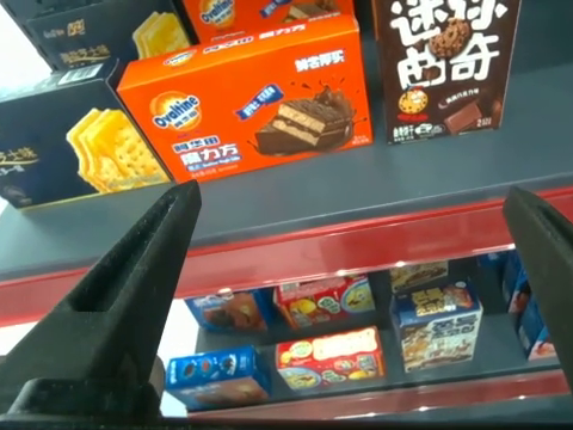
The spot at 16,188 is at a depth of 38.0 centimeters.
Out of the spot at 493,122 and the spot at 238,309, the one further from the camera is the spot at 238,309.
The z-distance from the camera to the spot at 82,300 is 8.4 centimeters.
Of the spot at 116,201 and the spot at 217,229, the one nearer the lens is the spot at 217,229.
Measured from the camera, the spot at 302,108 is 29.6 centimeters away.
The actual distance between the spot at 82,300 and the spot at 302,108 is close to 24.0 centimeters.
